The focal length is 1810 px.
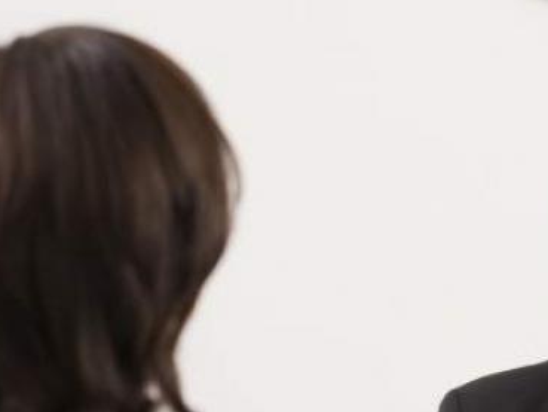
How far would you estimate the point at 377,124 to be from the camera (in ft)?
12.4

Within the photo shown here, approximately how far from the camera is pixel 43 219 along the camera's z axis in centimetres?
96

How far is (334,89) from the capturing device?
12.5 ft

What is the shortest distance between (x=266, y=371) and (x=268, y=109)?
0.55m

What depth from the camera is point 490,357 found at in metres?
3.73

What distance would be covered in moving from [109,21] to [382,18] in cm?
58

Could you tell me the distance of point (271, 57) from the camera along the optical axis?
12.6 ft

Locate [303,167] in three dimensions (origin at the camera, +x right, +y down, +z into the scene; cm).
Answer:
(6, -8, 381)

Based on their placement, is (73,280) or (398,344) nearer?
(73,280)

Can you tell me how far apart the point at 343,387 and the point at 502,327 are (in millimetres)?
358

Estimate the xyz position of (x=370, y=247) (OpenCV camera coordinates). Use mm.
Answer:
(202, 87, 3786)

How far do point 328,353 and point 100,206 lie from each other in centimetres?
287

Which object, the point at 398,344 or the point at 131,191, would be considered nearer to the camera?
the point at 131,191

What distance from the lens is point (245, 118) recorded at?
12.6 feet

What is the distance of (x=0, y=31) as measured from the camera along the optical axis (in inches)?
156

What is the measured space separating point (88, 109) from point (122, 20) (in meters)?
2.93

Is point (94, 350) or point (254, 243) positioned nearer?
point (94, 350)

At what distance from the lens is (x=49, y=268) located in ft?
3.16

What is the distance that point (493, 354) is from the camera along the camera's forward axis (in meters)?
3.72

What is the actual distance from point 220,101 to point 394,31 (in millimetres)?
394

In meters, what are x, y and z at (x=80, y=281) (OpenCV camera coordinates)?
(-0.10, 0.04, 0.97)
